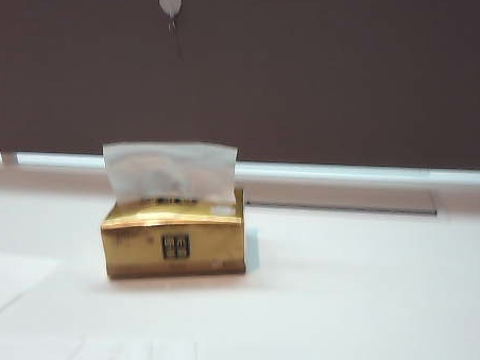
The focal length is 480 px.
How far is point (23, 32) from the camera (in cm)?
71.6
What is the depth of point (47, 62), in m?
0.730
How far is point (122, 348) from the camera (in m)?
0.374
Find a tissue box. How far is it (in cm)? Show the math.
Position in the image: (173, 243)
Edges: (102, 237), (243, 230)
Size in the image = √((243 − 102)² + (237 − 230)²) = 141 px
Physical size ≈ 13.1 cm
Distance = focal length × physical size ÷ size in the image = 480 × 13.1 ÷ 141 = 44.6 cm
